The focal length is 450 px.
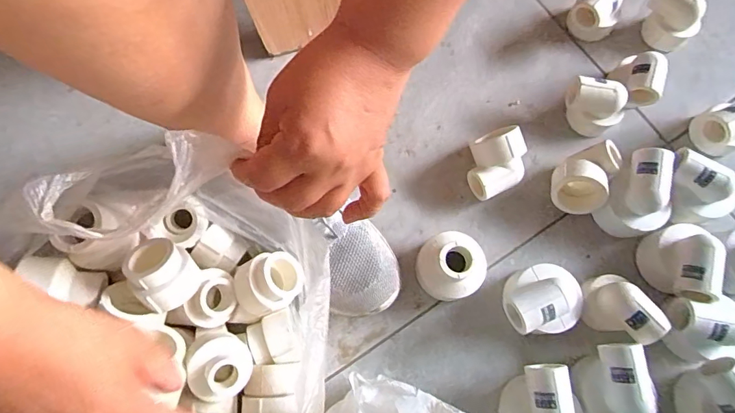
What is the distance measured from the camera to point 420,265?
0.437 m

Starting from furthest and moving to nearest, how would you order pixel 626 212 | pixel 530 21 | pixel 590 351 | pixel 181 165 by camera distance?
1. pixel 530 21
2. pixel 626 212
3. pixel 590 351
4. pixel 181 165

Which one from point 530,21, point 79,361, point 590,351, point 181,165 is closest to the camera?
point 79,361

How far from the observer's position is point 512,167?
1.483ft

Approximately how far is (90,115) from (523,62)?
49.1 cm

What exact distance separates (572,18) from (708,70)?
18.7 centimetres

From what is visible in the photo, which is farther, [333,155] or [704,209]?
[704,209]

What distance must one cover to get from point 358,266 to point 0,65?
481 mm

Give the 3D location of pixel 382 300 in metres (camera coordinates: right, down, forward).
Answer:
(0.013, 0.085, 0.399)

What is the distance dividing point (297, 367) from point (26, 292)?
21.4 cm

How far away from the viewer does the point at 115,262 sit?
0.381 m

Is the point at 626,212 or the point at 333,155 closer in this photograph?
the point at 333,155

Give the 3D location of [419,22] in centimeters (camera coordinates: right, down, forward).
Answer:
(2.7, -9.6, 23.2)

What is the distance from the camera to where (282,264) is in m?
0.388

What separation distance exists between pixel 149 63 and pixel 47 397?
166 mm

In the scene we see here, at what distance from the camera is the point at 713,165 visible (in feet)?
1.429

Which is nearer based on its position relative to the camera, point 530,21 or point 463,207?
point 463,207

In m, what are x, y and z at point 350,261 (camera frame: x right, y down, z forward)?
(-0.016, 0.050, 0.407)

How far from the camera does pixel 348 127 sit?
0.819 ft

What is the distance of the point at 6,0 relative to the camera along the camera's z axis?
0.147 metres

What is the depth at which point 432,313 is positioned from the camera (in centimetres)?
44.8

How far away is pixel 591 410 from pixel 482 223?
0.196m

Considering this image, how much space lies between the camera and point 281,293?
1.212 ft
